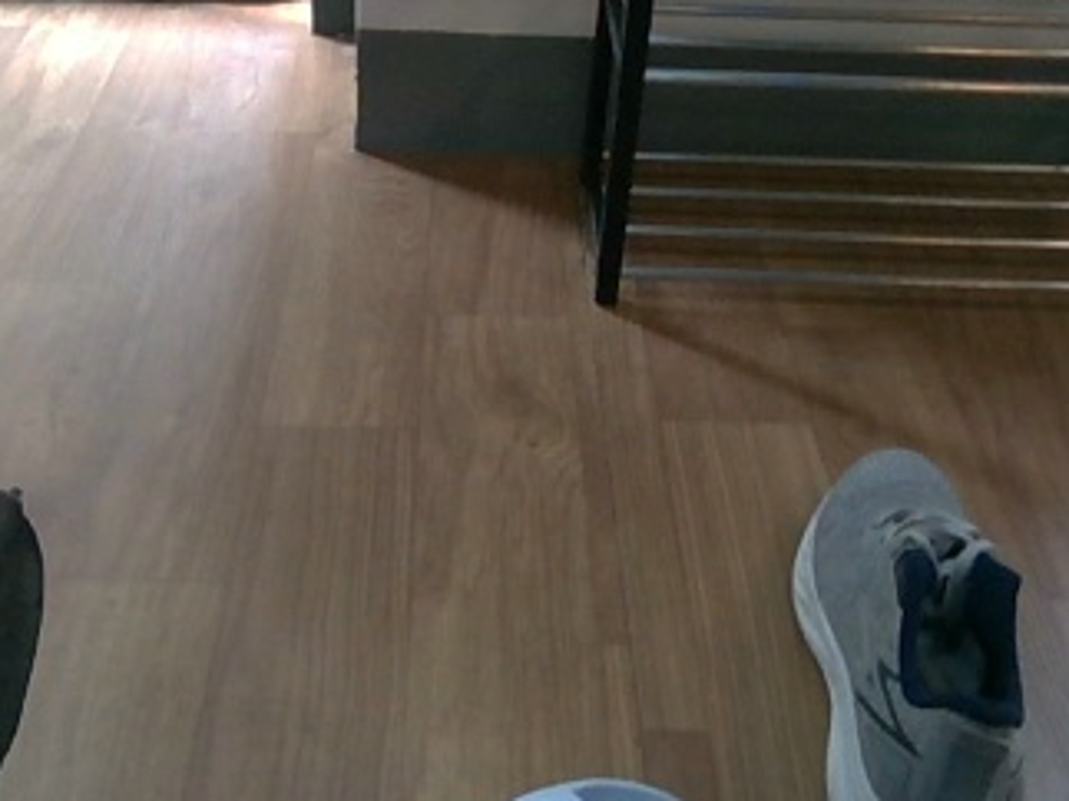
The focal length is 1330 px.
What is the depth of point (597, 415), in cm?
86.3
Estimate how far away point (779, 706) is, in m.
0.684
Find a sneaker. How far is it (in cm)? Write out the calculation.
Pixel: (905, 600)
Edges: (825, 681), (1017, 675)
Size in the image = √((1017 − 825)² + (681 − 675)²) = 192 px
True size ≈ 8.8 cm
Distance = focal length × true size / size in the image = 1330 × 8.8 / 192 = 61.0 cm
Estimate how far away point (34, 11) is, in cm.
143.7
